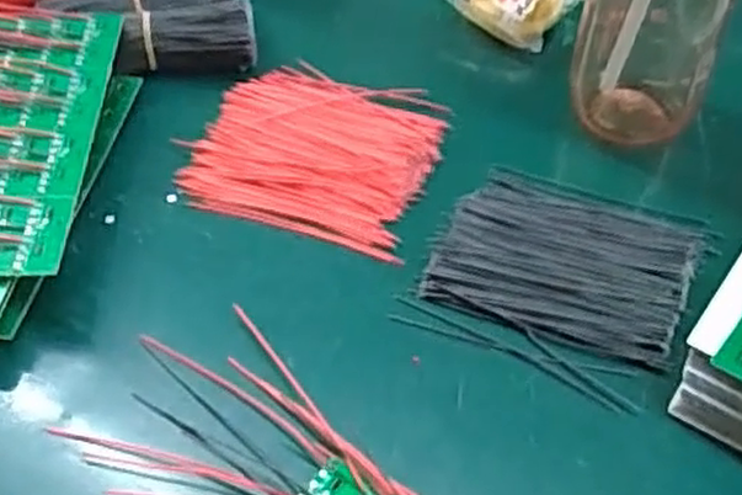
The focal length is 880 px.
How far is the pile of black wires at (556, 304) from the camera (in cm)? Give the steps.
Endpoints: (438, 230), (679, 329)
Real size ≈ 12.9 cm
Apparent size = √((679 - 438)² + (329 - 230)²) = 261 px
Depth = focal length × real size / apparent size = 880 × 12.9 / 261 = 43.5 cm
